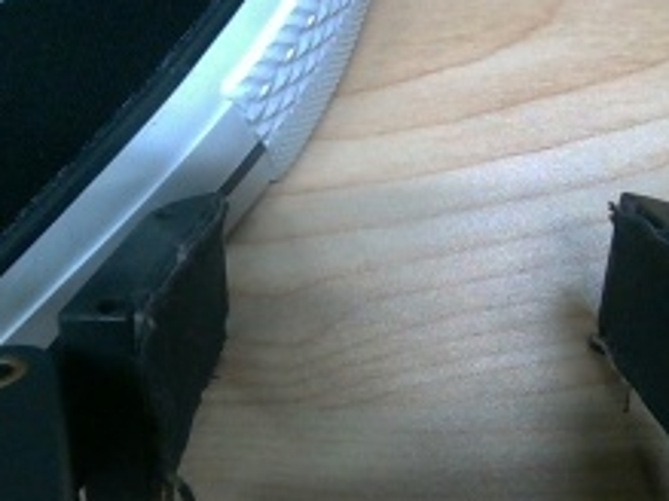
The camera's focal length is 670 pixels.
In camera coordinates, the spot at pixel (245, 386) has a depth of 10 centimetres.
The straight-line distance between the spot at pixel (68, 291) and the spot at pixel (444, 126) is 7 centimetres.
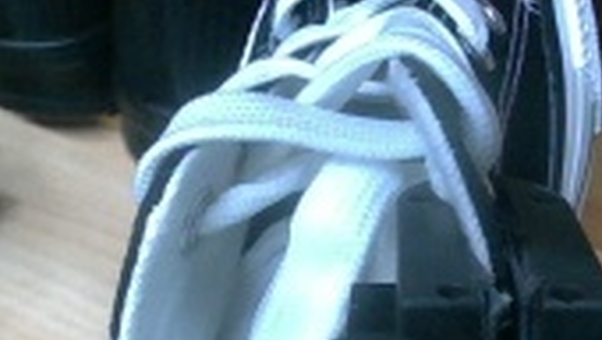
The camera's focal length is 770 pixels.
In camera coordinates, the spot at pixel (455, 278) has a depth of 8 centimetres.
The straight-line distance between the spot at pixel (557, 302) and the spot at pixel (19, 118) is 33 centimetres.
